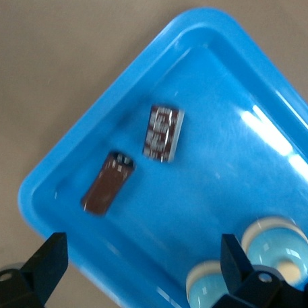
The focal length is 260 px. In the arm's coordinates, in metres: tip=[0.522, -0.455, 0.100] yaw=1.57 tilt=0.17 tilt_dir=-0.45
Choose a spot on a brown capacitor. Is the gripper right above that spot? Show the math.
Brown capacitor: pixel (107, 183)
Going straight down, the gripper lands at: (157, 185)
Offset right in the picture ~ -0.044 m
Offset up in the picture ~ 0.013 m
Picture right, in the arm's axes = (cos(yaw), sin(yaw)) = (cos(1.57), sin(1.57)) = (0.001, 1.000)
Picture up, in the arm's axes = (-sin(yaw), cos(yaw)) = (-1.000, 0.001)
Move = offset right * picture right + offset up * picture up = -0.044 * (0.001, 1.000) + 0.013 * (-1.000, 0.001) = (-0.013, -0.044) m
Target = tip + move = (0.522, -0.455) + (-0.013, -0.044) = (0.509, -0.499) m
Length of the move = sqrt((-0.013)**2 + (-0.044)**2) = 0.046 m
Lined up (within 0.02 m)? 0.046 >= 0.02, so no
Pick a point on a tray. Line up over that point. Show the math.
Tray: pixel (247, 153)
Going straight down, the gripper lands at: (157, 185)
Offset right in the picture ~ 0.086 m
Offset up in the picture ~ 0.034 m
Picture right, in the arm's axes = (cos(yaw), sin(yaw)) = (cos(1.57), sin(1.57)) = (0.001, 1.000)
Picture up, in the arm's axes = (-sin(yaw), cos(yaw)) = (-1.000, 0.001)
Move = offset right * picture right + offset up * picture up = 0.086 * (0.001, 1.000) + 0.034 * (-1.000, 0.001) = (-0.034, 0.086) m
Target = tip + move = (0.522, -0.455) + (-0.034, 0.086) = (0.488, -0.369) m
Length of the move = sqrt((-0.034)**2 + 0.086**2) = 0.092 m
Lined up before moving (within 0.02 m)? 0.092 >= 0.02, so no
